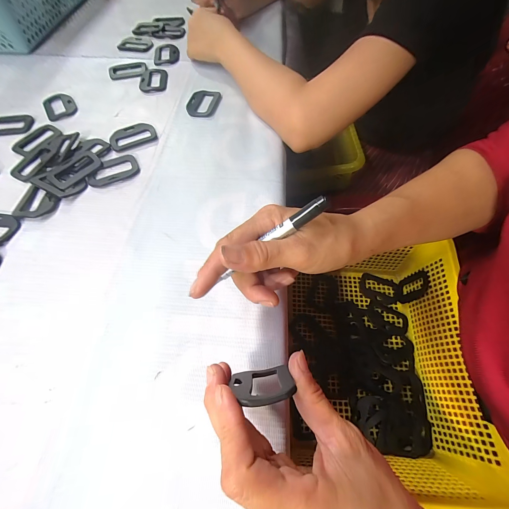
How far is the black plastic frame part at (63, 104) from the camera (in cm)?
40.0
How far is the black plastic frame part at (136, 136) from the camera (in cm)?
36.3
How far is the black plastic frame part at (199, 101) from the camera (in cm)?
39.7
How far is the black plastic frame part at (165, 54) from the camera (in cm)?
46.7
